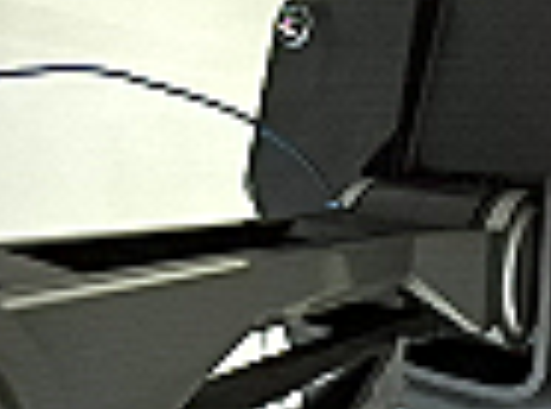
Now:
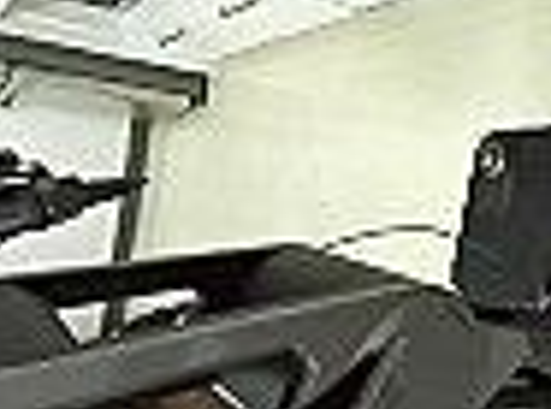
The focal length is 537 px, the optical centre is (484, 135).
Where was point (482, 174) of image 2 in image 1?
[283, 45]
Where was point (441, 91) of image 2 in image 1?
out of view
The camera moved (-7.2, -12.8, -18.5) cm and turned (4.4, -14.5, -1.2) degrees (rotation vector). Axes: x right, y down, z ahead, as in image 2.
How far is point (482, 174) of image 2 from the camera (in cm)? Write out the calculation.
Match in image 1: (283, 45)
Lens distortion: small
Without the rotation = (283, 45) rotated by (-4.4, 14.5, 1.2) degrees = (430, 89)
Disparity in y = 89 - 174 = -85 px
Pixels from centre = 89 - 135 = -46 px
Depth = (focal length * move down - pixels from centre * move ahead) / disparity = (537 * (-12.8) - (-46) * (-18.5)) / (-85) = (-6873.6 - 851) / (-85) = -7724.6 / (-85) = 90.9 cm
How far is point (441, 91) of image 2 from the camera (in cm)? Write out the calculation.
Match in image 1: out of view, so can't triangulate
Depth ≈ 142.8 cm
